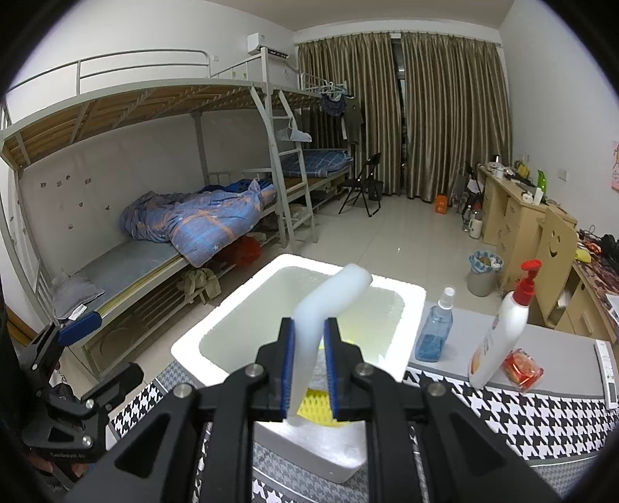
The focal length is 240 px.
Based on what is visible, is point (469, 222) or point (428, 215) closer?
point (469, 222)

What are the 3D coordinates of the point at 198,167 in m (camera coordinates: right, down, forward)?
(-1.186, -1.018, 2.178)

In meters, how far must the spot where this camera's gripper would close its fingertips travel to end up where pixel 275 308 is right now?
0.143

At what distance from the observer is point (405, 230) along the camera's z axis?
7.930 feet

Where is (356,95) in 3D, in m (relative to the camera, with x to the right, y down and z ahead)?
(0.706, -2.570, 2.915)

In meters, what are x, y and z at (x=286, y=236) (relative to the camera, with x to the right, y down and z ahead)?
(-0.231, -0.270, 2.331)

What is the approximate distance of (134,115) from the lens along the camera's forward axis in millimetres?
1171

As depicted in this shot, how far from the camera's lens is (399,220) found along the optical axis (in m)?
2.669

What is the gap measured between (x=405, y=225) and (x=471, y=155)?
1.676m

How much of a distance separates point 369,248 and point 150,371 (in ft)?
6.573

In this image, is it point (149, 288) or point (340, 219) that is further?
point (340, 219)

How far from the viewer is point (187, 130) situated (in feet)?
6.305

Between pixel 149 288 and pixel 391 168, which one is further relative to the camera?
pixel 391 168

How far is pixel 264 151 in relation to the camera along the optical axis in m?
3.012

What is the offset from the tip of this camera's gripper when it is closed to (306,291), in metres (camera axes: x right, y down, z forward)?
(-0.004, -0.005, 0.144)

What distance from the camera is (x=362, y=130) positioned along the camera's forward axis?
3.184m

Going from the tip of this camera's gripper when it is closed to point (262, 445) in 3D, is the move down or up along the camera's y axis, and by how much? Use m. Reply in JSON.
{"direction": "down", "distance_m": 0.185}

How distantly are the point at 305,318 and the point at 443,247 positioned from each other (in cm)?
234.2

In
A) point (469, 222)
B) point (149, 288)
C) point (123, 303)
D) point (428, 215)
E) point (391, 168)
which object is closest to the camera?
point (123, 303)

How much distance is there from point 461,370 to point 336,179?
3293 mm

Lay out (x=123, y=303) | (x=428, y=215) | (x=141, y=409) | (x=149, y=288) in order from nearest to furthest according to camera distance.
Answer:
(x=141, y=409) → (x=123, y=303) → (x=149, y=288) → (x=428, y=215)

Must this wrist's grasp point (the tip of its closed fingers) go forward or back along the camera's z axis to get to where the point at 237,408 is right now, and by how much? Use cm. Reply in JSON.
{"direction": "back", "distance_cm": 7.3}

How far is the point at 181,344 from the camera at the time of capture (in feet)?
0.573

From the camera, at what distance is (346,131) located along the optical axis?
116.16 inches

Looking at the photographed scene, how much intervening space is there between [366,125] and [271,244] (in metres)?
2.417

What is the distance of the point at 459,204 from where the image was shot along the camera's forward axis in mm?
2735

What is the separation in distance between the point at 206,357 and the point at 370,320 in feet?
0.559
